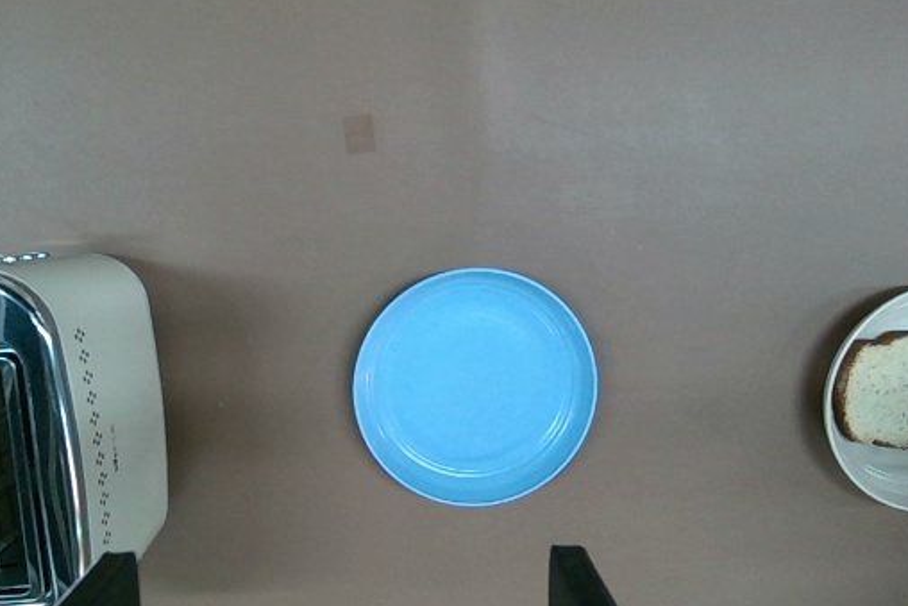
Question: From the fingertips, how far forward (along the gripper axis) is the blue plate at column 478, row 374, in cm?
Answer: 41.0 cm

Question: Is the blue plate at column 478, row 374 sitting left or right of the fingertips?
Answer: Right

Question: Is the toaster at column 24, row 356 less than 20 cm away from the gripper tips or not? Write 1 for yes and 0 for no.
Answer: 0

